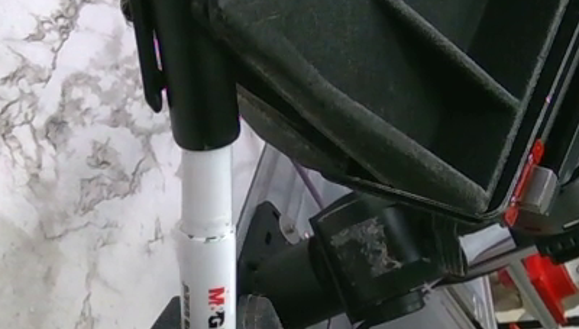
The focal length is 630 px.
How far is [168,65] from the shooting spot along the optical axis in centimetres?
9.6

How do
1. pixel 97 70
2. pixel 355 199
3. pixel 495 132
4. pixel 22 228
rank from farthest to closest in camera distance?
pixel 97 70
pixel 355 199
pixel 22 228
pixel 495 132

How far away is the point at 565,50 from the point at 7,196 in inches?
11.28

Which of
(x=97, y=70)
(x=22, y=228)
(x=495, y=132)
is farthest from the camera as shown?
(x=97, y=70)

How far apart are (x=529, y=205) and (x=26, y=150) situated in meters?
0.298

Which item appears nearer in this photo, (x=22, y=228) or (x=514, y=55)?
(x=514, y=55)

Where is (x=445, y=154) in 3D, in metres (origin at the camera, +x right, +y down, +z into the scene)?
(0.033, -0.002, 0.138)

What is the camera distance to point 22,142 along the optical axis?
1.174 feet

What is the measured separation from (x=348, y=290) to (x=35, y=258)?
7.95 inches

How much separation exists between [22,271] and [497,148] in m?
0.261

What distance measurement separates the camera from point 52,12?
0.439 m

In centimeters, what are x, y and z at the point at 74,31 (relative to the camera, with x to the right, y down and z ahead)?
(-15.4, -9.4, 45.1)

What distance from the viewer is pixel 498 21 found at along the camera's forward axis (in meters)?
0.145

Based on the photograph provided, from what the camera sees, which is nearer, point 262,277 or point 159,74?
point 159,74

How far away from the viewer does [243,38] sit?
92 millimetres

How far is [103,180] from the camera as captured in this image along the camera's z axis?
40.1 cm

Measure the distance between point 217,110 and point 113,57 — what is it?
1.329 feet

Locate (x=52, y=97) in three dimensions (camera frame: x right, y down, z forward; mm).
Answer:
(-152, -42, 399)

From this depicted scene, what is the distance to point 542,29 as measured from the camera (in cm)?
14.2

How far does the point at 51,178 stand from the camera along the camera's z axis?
1.190 ft

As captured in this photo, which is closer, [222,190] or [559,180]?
[222,190]

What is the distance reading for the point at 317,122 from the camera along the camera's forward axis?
112 millimetres
